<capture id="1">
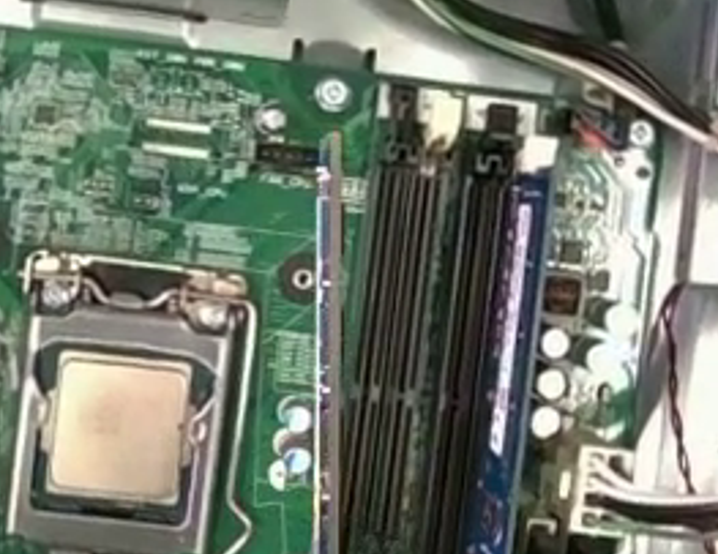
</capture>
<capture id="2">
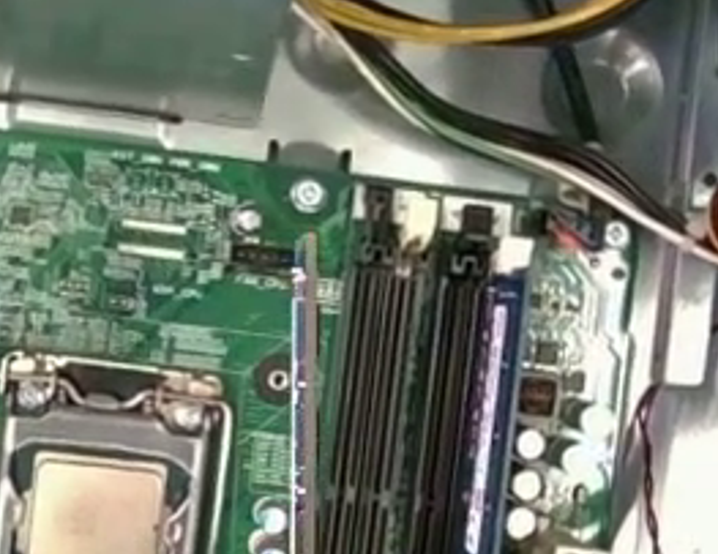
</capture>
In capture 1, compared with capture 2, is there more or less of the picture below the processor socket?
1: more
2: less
1
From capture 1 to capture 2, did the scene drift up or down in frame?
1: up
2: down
2
